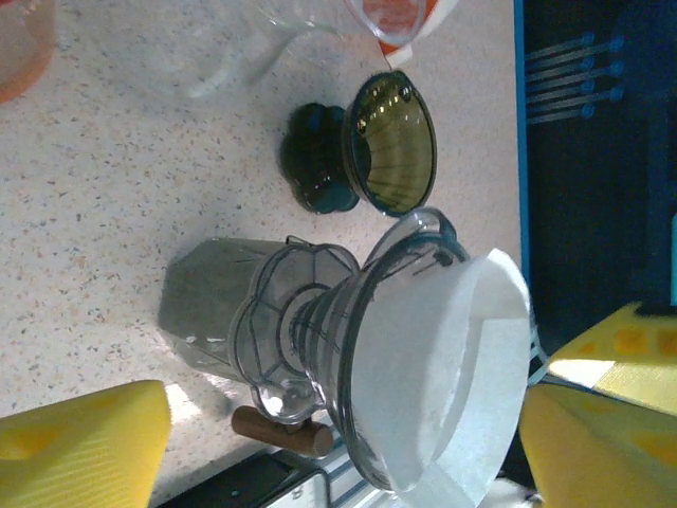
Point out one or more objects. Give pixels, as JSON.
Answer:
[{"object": "dark green glass cone", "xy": [391, 143]}, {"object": "clear plastic dripper", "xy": [286, 318]}]

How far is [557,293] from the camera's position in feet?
2.362

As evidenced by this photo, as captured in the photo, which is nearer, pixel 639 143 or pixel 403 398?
pixel 403 398

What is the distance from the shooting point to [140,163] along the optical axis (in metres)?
0.251

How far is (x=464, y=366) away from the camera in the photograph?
19.7cm

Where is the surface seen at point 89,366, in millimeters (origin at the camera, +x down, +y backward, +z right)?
(65, -233, -142)

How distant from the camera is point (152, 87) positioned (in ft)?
0.838

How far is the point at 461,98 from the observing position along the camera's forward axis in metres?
0.541

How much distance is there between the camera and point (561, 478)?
0.076 m

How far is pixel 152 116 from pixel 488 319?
0.752 ft

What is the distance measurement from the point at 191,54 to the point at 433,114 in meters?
0.304

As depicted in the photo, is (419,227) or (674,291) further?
(674,291)

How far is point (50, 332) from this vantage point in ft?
0.718

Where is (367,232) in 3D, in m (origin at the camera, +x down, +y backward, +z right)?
(-0.021, -0.407, 0.029)

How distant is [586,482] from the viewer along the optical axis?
69 mm

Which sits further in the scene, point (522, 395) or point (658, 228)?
point (658, 228)

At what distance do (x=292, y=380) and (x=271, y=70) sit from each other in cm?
23.7

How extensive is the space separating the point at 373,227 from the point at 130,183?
23.2cm
